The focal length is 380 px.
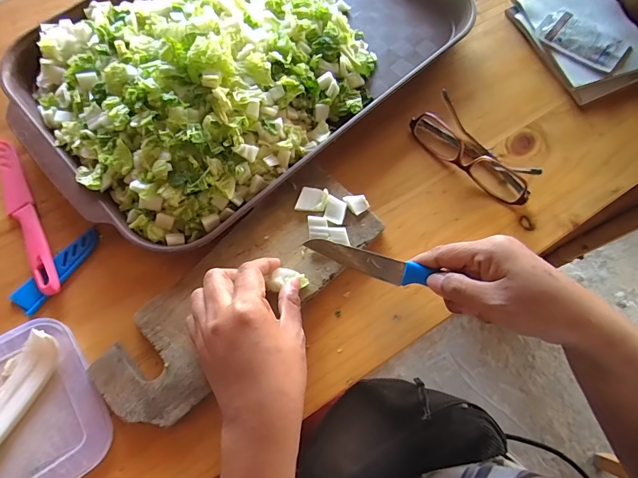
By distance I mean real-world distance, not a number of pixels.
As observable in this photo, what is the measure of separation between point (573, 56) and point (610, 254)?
943 mm

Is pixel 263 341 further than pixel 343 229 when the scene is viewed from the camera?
No

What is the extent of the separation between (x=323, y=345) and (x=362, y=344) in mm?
34

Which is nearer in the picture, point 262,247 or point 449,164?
point 262,247

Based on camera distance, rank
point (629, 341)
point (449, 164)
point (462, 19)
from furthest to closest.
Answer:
point (462, 19), point (449, 164), point (629, 341)

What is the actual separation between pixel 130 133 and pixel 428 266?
0.948 feet

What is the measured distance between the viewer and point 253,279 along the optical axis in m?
0.282

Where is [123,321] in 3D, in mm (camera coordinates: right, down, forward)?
(-173, 74, 342)

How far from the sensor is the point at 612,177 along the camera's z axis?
0.369 meters

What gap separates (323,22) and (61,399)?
0.422 metres

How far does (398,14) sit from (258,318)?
0.392 meters

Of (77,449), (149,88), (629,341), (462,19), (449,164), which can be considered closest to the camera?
(629,341)

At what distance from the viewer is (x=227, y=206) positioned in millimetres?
348

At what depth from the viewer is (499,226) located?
35.7cm

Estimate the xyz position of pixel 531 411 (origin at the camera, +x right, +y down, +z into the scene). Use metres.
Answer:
(0.560, 0.457, 0.955)

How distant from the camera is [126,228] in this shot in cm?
33.7

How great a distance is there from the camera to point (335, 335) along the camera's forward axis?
324mm

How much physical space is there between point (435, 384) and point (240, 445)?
873 mm

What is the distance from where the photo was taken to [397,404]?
15.82 inches

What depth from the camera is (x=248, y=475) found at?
0.779ft

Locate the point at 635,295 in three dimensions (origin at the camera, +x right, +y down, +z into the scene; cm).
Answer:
(91.4, 16.5, 104.6)

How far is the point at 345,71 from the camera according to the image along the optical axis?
0.396 meters

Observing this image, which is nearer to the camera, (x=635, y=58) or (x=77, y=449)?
(x=77, y=449)
